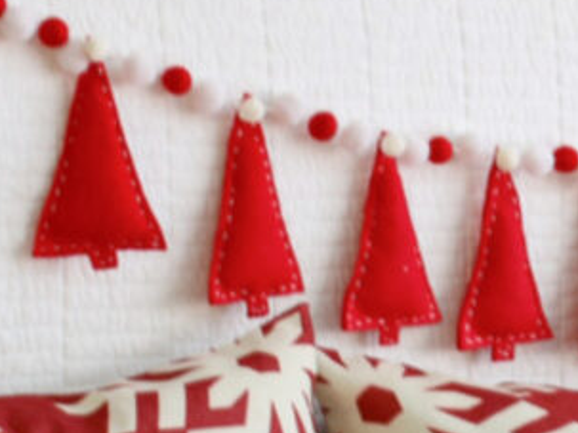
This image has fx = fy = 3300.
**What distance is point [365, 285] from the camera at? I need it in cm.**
Its depth is about 240.3 cm.

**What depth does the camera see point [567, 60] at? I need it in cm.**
Point [567, 60] sits about 248.2 cm away.

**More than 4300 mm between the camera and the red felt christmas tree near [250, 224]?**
no

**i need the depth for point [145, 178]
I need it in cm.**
234.1 cm from the camera.

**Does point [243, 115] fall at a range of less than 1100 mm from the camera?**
no

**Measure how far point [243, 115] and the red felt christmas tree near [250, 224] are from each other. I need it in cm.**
They're about 7.7 cm apart.

